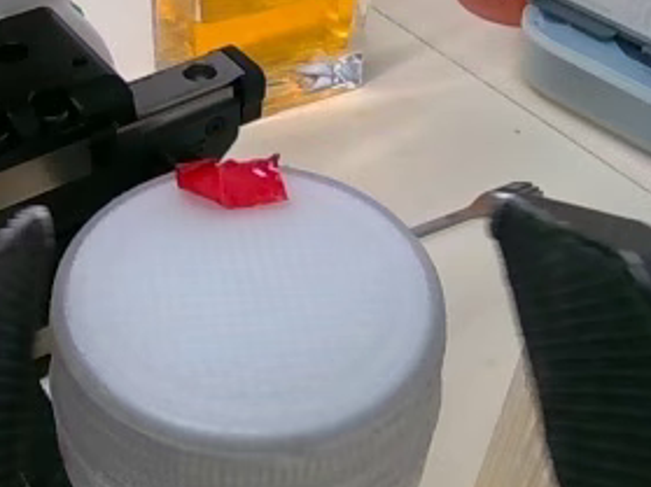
Q: Tell me how far it is between pixel (453, 89) and the cap seen at (243, 313). Report lengths in inches. No need to be exact. Don't use digits.
A: Fifteen inches.
Q: Camera distance of pixel (176, 285) (inches)? No need to be exact. Don't use digits.
A: Four inches.
Q: Say the depth of the cap seen at (243, 313). Report lengths in inches. No need to be exact. Don't use digits.
A: Four inches.
Q: Work out whether pixel (640, 311) or pixel (453, 89) is the more distant one.
A: Pixel (453, 89).
Q: Which is farther away in this picture, pixel (605, 43) or pixel (505, 217)?
A: Pixel (605, 43).
Q: I'm trying to figure out if pixel (395, 180) or pixel (418, 422) is closer to the camera. Which?
A: Pixel (418, 422).
